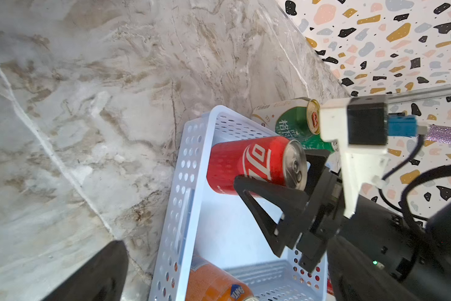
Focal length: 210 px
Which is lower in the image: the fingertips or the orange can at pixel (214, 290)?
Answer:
The orange can at pixel (214, 290).
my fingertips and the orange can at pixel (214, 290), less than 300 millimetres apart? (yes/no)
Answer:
Yes.
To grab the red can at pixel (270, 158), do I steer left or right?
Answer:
Right.
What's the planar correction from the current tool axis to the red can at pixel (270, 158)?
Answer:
Right: 0.043 metres and down: 0.028 metres.
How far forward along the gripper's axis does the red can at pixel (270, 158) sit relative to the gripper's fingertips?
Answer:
0.110 metres.
